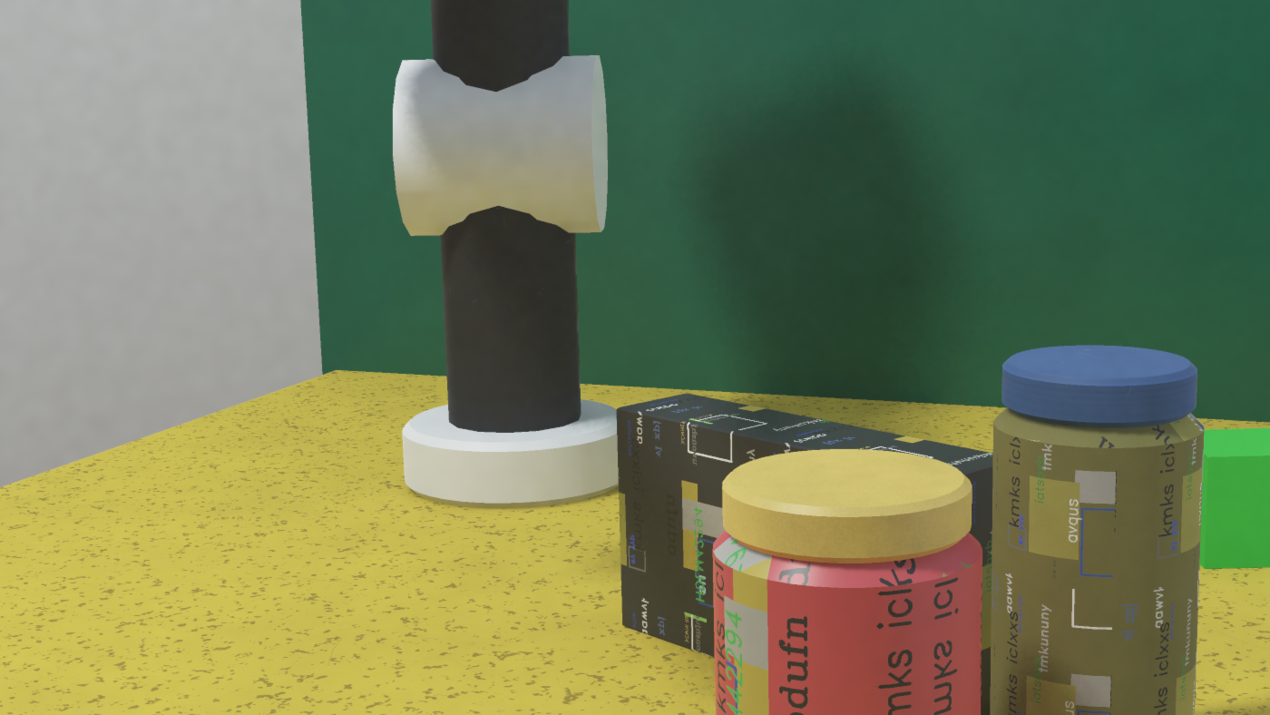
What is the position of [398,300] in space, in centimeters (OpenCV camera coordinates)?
(-16.9, -4.1, 127.7)

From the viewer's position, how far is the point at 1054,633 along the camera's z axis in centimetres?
53.7

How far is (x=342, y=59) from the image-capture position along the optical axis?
1.259 meters

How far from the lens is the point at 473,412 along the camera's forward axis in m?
0.937

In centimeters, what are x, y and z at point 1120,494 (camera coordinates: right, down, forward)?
(14.3, 4.0, 52.4)

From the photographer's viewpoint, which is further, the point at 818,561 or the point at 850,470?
the point at 850,470

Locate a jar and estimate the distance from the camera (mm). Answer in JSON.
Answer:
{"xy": [1096, 533], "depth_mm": 527}

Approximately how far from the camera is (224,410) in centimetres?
117.6

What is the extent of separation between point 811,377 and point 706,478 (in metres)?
0.497

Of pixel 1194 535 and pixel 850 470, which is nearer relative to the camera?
pixel 850 470

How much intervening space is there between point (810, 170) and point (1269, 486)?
17.20 inches

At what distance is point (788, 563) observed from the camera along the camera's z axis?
46.7 centimetres

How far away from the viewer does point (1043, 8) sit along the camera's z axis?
1071 millimetres

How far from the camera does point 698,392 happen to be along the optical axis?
3.920ft

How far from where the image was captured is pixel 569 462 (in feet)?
3.010

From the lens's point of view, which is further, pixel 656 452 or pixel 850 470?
pixel 656 452

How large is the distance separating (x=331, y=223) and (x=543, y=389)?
1.342 feet

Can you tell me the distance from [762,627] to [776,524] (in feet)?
0.092
